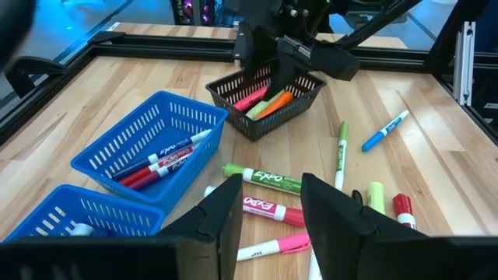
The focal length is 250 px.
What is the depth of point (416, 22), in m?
3.096
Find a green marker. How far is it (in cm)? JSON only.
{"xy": [285, 183], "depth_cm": 30.2}
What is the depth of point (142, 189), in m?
0.305
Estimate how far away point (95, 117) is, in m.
0.400
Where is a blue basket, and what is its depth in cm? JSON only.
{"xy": [172, 117], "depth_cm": 37.2}
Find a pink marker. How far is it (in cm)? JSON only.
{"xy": [284, 214], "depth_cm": 27.4}
